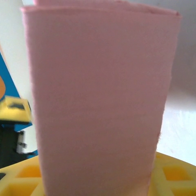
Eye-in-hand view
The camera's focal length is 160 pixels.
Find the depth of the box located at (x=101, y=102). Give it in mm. approximately 49 millimetres
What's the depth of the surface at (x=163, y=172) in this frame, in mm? approximately 65 millimetres
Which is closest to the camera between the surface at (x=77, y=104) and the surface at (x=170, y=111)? the surface at (x=77, y=104)
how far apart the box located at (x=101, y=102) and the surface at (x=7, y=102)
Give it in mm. approximately 237 millimetres
